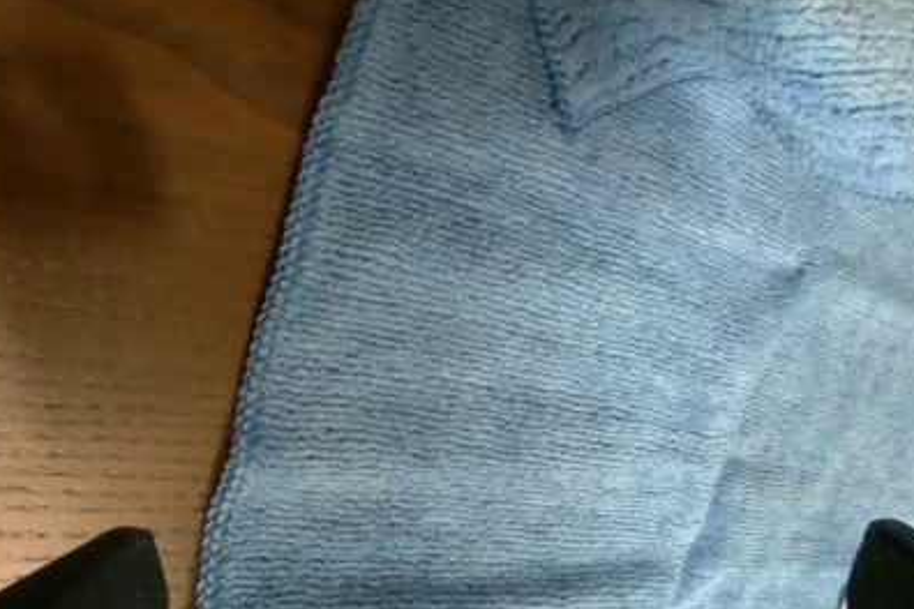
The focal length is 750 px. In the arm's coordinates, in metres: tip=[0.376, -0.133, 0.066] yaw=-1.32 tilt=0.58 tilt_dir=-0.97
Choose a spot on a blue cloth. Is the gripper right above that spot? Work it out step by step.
Blue cloth: pixel (705, 139)
Going straight down, the gripper lands at: (300, 373)
Gap right in the image ~ 0.108 m
Gap up in the image ~ 0.046 m
Image right, in the arm's axes = (cos(yaw), sin(yaw)) = (cos(-1.32), sin(-1.32)) = (0.248, -0.969)
Image up, in the arm's axes = (-sin(yaw), cos(yaw)) = (0.969, 0.248)
Move = gap right * image right + gap up * image up = 0.108 * (0.248, -0.969) + 0.046 * (0.969, 0.248) = (0.071, -0.093) m
New position = tip + move = (0.376, -0.133) + (0.071, -0.093) = (0.447, -0.226) m
Distance to move = sqrt(0.071**2 + (-0.093)**2) = 0.117 m
Lined up (within 0.02 m)? 0.117 >= 0.02, so no
